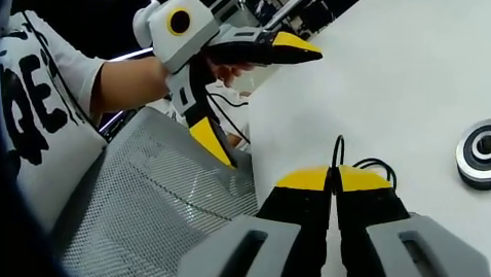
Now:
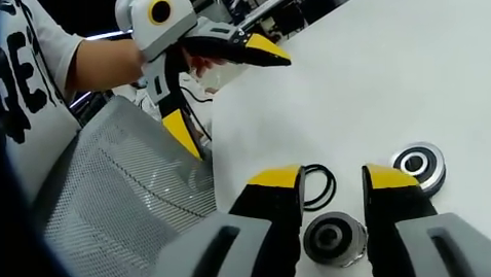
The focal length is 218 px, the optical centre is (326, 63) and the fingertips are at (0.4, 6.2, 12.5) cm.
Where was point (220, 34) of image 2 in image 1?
[245, 37]
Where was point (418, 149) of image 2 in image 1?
[490, 128]
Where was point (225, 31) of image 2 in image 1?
[250, 34]
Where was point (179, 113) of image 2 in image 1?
[206, 121]
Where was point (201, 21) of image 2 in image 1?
[224, 27]
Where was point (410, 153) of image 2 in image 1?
[481, 133]
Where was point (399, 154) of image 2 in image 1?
[468, 135]
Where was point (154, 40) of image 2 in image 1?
[176, 51]
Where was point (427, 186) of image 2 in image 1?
out of view
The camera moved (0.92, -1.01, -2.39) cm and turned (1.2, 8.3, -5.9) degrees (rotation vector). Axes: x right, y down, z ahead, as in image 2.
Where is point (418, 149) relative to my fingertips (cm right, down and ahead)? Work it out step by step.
Match in image 1: (490, 128)
Lens distortion: too large to triangulate
Depth by eye ≈ 14.0 cm
Right of the camera ≈ 6.7 cm
Down from the camera ≈ 6.3 cm
Offset = (right, down, depth) - fingertips = (6.7, 6.3, 14.0) - (0.4, 6.2, 12.5) = (6.3, 0.1, 1.5) cm
Between the fingers? no
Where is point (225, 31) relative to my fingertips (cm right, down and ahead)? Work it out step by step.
Match in image 1: (250, 34)
Lens distortion: small
With the camera's turn undone = (250, 34) rotated by (-1.2, -8.3, 5.9) degrees = (216, 27)
Parallax in x = 216 - 225 = -9 px, too small to triangulate
Depth by eye ≈ 22.1 cm
Right of the camera ≈ -11.2 cm
Down from the camera ≈ -3.6 cm
Offset = (right, down, depth) - fingertips = (-11.2, -3.6, 22.1) - (0.4, 6.2, 12.5) = (-11.6, -9.8, 9.6) cm
Between the fingers? no
